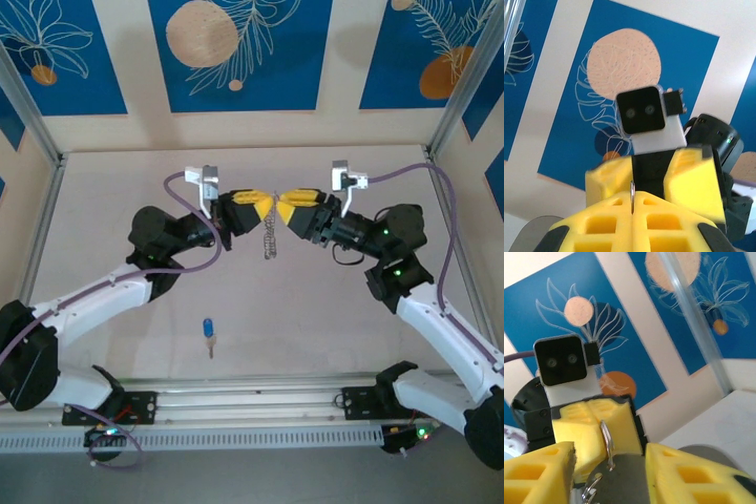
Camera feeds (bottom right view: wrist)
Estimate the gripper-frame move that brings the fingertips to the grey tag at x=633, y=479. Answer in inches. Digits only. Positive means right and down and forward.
(+0.4, +0.5, -0.2)
